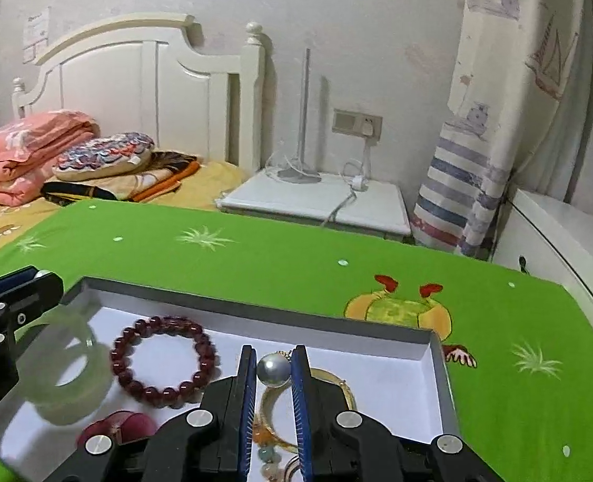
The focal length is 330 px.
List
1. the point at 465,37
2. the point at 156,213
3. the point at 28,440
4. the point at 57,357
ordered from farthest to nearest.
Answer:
the point at 465,37 → the point at 156,213 → the point at 57,357 → the point at 28,440

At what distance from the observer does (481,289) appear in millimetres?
327

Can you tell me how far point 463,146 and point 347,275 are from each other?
2.164 ft

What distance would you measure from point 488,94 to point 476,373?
2.526 feet

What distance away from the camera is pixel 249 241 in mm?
381

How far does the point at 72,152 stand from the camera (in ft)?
2.905

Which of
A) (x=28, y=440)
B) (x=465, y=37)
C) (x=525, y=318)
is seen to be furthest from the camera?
(x=465, y=37)

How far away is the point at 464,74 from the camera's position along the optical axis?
0.727 metres

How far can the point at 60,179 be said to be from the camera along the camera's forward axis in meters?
0.865

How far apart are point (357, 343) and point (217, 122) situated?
1145 millimetres

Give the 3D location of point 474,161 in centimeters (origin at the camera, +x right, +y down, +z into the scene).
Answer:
(47.2, -21.9, 75.4)

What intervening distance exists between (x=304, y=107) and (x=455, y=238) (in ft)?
2.238

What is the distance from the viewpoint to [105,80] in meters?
1.159

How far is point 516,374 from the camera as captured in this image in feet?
0.705

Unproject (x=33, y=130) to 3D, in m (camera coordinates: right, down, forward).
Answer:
(-1.024, -0.482, 0.927)

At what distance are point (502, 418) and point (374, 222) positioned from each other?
0.686 meters

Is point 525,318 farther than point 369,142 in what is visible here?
No

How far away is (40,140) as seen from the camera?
0.956m

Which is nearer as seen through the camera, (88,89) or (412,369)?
(412,369)

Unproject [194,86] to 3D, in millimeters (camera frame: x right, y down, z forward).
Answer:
(-381, -613, 1126)

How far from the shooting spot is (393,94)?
41.17 inches

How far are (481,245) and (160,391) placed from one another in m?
0.714

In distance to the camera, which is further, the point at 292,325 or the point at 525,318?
the point at 525,318
